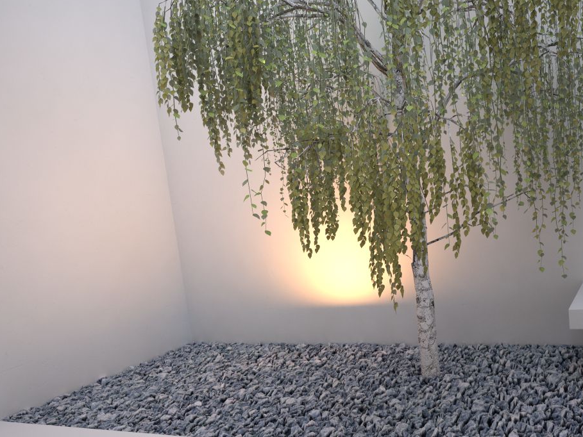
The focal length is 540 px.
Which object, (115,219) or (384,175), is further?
(115,219)

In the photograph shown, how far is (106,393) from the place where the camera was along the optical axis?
3.84 m

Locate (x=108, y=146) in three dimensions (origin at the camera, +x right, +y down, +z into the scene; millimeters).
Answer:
(-1250, -501, 4429)

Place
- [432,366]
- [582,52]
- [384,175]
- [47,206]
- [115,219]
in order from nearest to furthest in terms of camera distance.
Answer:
[384,175]
[582,52]
[432,366]
[47,206]
[115,219]

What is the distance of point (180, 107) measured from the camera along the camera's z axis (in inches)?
183

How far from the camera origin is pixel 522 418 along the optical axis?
2.22 metres

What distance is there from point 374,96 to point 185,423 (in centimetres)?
219

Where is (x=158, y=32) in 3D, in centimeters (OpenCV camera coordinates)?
(-50, -71, 237)

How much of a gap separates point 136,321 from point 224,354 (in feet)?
2.27

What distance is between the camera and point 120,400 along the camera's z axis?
362cm

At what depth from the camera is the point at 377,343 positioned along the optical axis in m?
3.83

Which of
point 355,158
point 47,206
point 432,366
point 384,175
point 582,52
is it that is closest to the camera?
point 384,175

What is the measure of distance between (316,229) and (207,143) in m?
2.27

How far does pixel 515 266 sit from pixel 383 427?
1.36 meters

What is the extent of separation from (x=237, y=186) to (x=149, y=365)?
1461mm

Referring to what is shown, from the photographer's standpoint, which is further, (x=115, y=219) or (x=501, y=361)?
(x=115, y=219)

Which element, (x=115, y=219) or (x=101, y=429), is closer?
(x=101, y=429)

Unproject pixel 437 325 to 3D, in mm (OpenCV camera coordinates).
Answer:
(968, 724, 3537)

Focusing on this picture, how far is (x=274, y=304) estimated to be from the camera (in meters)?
4.33

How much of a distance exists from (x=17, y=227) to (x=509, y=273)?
3.03m

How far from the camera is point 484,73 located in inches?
78.1

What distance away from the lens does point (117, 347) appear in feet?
14.2

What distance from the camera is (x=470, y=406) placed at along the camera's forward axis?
2.47 m
